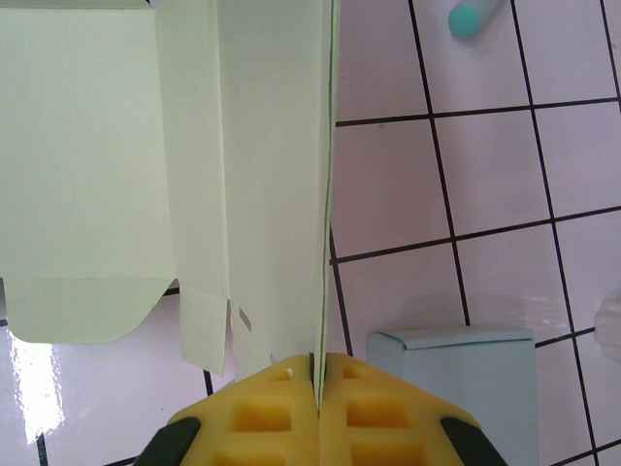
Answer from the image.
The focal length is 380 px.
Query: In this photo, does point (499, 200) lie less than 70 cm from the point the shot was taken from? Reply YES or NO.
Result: YES
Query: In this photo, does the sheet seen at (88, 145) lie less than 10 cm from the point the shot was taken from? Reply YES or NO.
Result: NO
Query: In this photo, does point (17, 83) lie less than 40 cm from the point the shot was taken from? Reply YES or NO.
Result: YES
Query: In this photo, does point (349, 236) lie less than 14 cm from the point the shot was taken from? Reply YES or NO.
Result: NO
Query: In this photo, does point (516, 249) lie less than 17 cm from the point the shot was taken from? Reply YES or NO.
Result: NO
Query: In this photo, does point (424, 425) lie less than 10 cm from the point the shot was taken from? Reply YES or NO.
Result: YES
